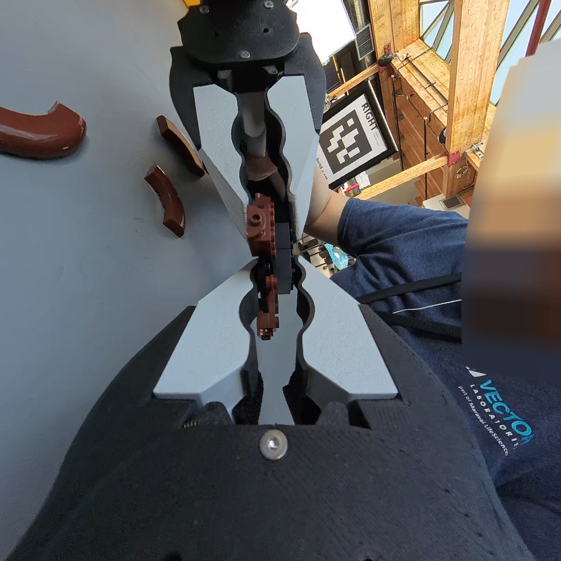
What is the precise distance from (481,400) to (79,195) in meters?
0.393

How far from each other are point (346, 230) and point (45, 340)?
42.2cm

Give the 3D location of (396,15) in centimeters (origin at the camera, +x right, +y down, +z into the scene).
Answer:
(244.2, -559.6, 496.2)

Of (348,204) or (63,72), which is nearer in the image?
(63,72)

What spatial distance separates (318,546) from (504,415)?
0.321 metres

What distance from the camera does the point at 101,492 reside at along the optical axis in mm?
44

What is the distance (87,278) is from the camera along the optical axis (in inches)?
4.57

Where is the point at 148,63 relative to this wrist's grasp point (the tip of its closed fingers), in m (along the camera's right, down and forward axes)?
(-0.121, -0.186, 0.065)

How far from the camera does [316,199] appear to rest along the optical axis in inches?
16.76

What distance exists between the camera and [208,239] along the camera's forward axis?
21.3 cm

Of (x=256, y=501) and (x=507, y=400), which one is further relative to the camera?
(x=507, y=400)

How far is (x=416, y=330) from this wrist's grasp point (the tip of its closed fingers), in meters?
0.266

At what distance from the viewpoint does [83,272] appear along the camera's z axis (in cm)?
11.5

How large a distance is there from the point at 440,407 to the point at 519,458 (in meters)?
0.292

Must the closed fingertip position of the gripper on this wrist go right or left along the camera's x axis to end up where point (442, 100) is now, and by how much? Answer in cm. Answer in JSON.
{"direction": "right", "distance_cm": 322.8}

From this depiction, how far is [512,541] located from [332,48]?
4.241 meters

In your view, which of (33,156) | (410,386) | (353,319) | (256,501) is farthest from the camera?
(33,156)

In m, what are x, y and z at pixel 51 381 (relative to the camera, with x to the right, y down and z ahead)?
(-0.090, 0.040, 0.093)

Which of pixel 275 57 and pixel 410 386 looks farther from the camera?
pixel 275 57

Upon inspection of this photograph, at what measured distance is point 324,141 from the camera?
0.880 meters

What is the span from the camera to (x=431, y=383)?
6.6cm

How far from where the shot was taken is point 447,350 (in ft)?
0.967

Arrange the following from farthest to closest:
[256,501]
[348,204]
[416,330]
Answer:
[348,204] → [416,330] → [256,501]

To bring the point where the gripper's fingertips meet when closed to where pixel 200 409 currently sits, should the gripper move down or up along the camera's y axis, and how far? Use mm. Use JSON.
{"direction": "down", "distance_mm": 49}

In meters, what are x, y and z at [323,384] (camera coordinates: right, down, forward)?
(0.012, 0.030, 0.068)

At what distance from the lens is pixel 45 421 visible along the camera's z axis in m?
0.088

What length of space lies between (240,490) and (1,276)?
117 millimetres
